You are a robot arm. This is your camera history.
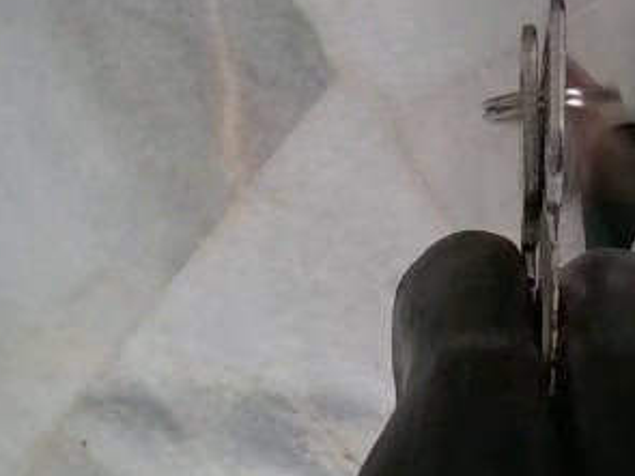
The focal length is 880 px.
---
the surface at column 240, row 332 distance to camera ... 67 cm
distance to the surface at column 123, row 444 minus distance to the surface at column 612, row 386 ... 65 cm
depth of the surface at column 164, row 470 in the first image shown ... 71 cm
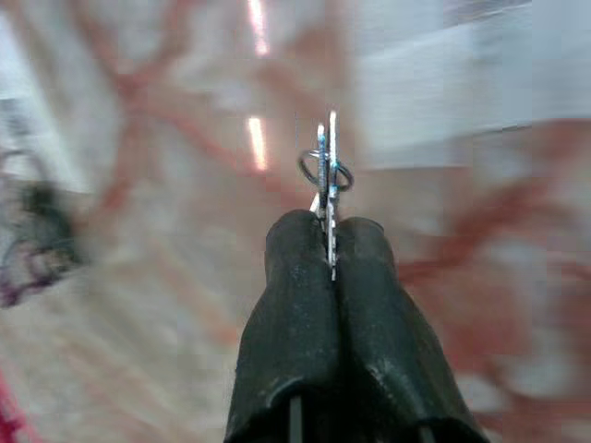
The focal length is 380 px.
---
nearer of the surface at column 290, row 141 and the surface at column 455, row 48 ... the surface at column 455, row 48
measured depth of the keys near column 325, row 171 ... 11 cm
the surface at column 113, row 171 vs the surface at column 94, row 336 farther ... the surface at column 94, row 336
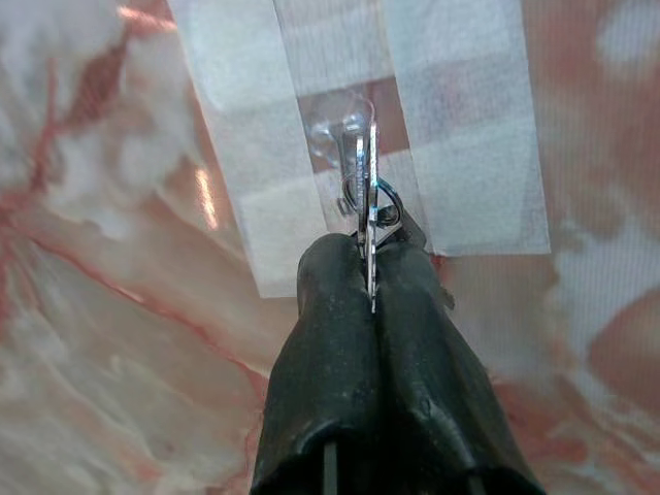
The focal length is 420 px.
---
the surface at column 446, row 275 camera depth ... 14 cm
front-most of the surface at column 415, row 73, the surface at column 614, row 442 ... the surface at column 415, row 73
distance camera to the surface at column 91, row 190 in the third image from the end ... 69 cm
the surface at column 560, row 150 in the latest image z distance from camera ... 11 cm
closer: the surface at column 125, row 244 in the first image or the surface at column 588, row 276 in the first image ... the surface at column 588, row 276 in the first image
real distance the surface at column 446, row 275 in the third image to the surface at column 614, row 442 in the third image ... 8 cm
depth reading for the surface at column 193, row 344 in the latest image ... 18 cm
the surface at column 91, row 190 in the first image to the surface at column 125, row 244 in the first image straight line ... 5 cm
